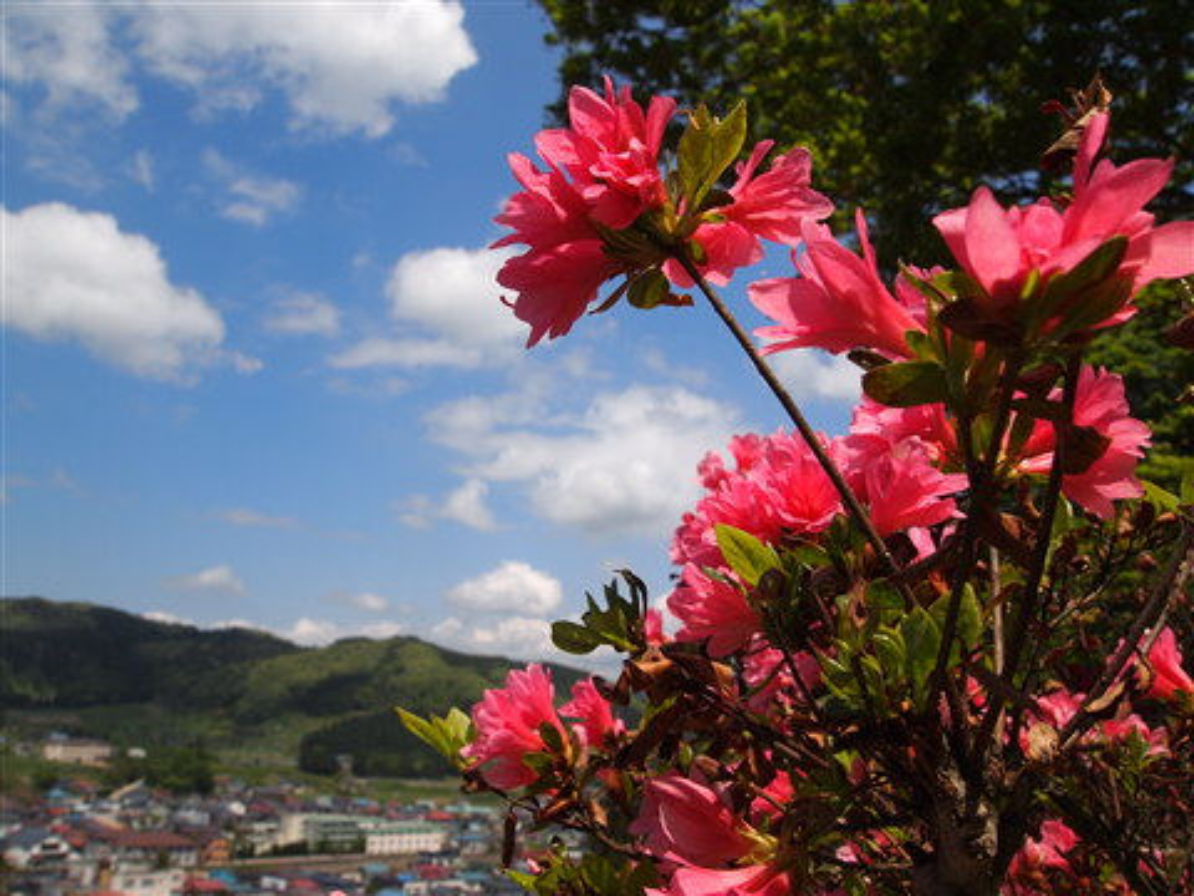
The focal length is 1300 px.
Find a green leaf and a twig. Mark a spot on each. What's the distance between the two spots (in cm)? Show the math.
Green leaf: at (710, 150), depth ~ 38.5 cm
Twig: at (794, 416), depth ~ 36.3 cm
Difference in the image plane ~ 8.2 cm
Depth difference = 38.5 - 36.3 = 2.2 cm
Total distance = sqrt(difference in the image plane**2 + depth difference**2) = sqrt(8.2**2 + 2.2**2) = 8.5 cm
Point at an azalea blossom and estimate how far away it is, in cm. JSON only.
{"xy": [834, 299], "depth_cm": 34.1}
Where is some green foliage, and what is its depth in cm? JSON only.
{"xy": [605, 620], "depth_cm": 46.2}
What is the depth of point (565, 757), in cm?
53.3
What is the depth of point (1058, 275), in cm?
30.4
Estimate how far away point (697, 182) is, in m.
0.39
